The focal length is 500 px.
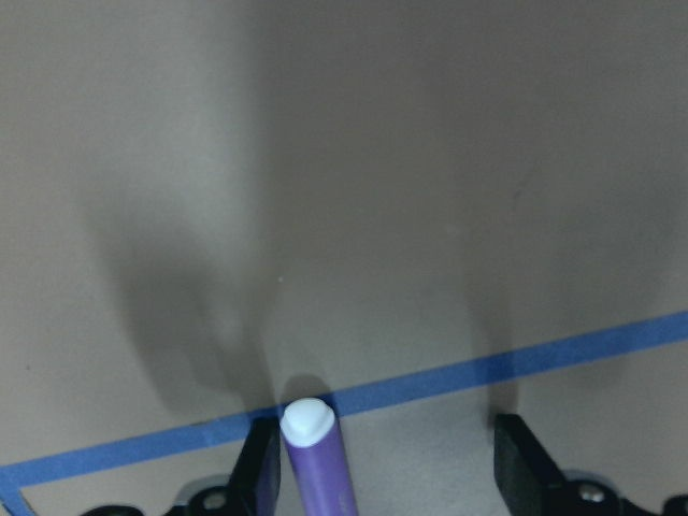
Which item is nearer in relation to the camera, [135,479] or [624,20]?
[624,20]

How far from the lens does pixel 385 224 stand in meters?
0.123

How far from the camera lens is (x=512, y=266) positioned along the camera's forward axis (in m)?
0.129

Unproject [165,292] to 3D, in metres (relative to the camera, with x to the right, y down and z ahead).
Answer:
(-0.047, 0.009, 0.130)

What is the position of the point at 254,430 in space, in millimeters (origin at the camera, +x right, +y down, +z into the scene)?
(-27, 49, 143)

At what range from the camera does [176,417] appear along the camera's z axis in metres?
0.148

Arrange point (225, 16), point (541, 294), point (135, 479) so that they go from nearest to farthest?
point (225, 16)
point (541, 294)
point (135, 479)

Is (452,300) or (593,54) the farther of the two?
(452,300)

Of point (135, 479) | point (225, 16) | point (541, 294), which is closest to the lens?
point (225, 16)

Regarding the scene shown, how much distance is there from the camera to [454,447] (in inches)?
6.11

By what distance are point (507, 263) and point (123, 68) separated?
10.2cm

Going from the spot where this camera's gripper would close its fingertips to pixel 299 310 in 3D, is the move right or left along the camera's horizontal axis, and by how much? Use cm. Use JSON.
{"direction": "left", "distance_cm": 2.5}

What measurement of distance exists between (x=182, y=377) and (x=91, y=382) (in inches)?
1.01

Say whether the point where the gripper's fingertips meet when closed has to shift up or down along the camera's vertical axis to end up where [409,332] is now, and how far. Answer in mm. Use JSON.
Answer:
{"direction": "up", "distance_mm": 37}

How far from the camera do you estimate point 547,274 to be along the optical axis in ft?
0.427

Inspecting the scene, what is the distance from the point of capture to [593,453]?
0.158m

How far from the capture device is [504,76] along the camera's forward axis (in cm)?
11.0

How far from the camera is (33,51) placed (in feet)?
0.345

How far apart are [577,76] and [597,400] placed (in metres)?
0.094

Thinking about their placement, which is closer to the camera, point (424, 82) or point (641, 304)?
point (424, 82)

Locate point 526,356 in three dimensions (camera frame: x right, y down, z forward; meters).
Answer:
(0.051, 0.027, 0.141)

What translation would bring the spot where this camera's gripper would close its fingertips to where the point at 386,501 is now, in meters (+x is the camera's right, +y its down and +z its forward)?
(0.001, 0.022, 0.005)

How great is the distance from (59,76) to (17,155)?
22 mm

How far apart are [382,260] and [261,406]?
0.058m

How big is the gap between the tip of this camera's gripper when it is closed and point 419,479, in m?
0.018

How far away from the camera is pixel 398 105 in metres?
0.112

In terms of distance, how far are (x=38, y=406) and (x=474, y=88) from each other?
5.79 inches
